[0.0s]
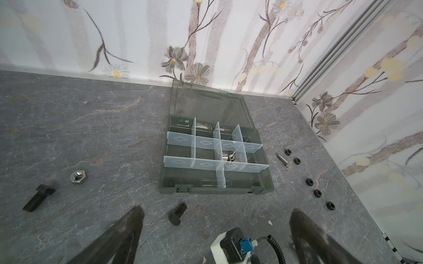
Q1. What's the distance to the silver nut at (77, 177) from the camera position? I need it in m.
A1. Depth: 0.31 m.

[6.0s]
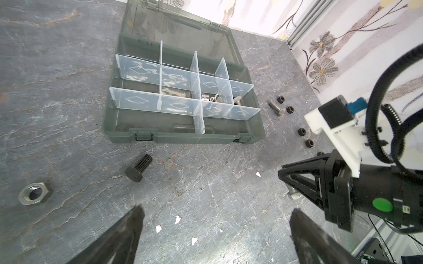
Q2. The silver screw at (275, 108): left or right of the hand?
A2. Right, I think.

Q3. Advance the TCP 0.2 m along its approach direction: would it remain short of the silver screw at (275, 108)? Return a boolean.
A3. true

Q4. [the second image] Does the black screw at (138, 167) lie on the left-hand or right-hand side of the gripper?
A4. Should be left.

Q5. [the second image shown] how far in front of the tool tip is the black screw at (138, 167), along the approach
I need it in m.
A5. Approximately 0.12 m.

